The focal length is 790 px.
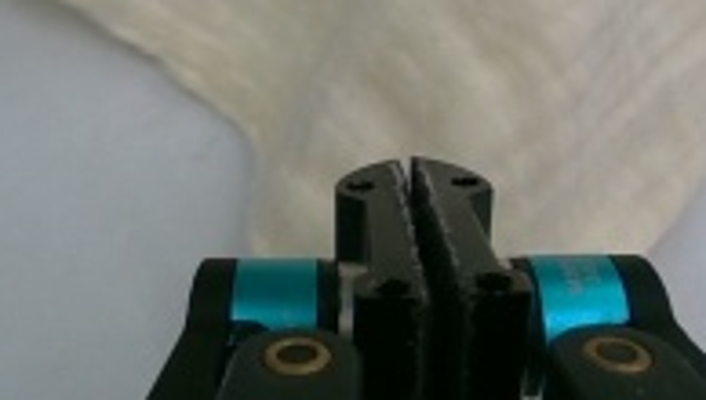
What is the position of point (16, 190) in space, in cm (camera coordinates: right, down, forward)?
(-7.3, -0.2, 16.7)

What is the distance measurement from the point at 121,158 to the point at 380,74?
0.197ft

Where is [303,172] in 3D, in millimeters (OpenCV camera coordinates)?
(-10, -5, 152)

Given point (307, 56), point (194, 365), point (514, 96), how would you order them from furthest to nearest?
point (307, 56)
point (514, 96)
point (194, 365)

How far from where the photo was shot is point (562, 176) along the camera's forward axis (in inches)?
5.79

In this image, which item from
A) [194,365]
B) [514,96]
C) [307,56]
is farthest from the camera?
[307,56]

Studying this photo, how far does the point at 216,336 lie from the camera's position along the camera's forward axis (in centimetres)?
8.1

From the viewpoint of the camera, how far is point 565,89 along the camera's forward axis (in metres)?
0.150

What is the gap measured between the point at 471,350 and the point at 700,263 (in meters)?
0.089

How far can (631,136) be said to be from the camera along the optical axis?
0.155 m

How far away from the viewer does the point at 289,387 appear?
6.5 centimetres

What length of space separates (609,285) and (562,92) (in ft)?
0.245

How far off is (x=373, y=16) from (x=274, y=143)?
0.109ft

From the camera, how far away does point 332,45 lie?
0.163 meters

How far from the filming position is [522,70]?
0.149m

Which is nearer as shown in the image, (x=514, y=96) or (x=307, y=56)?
(x=514, y=96)

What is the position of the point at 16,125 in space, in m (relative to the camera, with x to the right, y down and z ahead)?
(-0.076, -0.017, 0.176)

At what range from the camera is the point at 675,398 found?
0.065m

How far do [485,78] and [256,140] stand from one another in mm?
51

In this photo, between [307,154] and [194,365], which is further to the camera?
[307,154]

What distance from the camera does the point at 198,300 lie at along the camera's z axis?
8.4cm

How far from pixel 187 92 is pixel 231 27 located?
18 millimetres

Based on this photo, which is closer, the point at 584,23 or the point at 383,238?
the point at 383,238
